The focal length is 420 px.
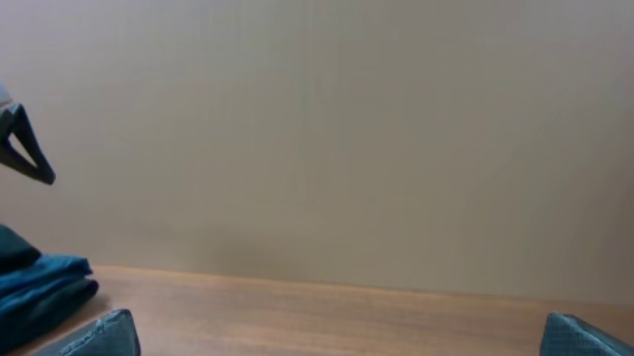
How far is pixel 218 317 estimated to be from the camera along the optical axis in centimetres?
59.4

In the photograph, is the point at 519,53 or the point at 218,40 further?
the point at 218,40

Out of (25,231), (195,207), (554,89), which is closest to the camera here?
(554,89)

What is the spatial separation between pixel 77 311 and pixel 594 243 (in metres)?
0.743

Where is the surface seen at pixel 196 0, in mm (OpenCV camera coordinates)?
(-175, -260, 631)

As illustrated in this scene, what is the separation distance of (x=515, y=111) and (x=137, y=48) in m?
0.572

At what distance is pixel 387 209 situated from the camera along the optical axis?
2.056 ft

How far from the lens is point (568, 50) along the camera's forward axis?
50.6cm

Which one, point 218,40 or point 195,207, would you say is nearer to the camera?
point 218,40

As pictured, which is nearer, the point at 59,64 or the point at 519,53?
the point at 519,53

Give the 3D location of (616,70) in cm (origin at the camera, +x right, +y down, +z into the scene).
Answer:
(37.5, -13.5, 49.6)

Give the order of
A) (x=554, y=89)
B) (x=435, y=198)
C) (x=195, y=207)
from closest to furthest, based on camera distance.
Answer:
(x=554, y=89), (x=435, y=198), (x=195, y=207)

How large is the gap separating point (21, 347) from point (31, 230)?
35.2cm

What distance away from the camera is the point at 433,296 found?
2.007 ft

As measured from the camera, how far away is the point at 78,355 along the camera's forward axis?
0.077 metres

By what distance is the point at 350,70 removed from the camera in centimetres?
59.2

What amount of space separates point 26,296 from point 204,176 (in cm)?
28.0

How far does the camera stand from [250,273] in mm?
723

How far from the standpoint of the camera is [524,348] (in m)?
0.475

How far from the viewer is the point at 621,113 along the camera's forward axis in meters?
0.506

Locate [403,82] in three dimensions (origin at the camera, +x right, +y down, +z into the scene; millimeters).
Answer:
(120, -132, 575)

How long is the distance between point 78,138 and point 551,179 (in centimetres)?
75.9

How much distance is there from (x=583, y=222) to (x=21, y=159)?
2.160 ft
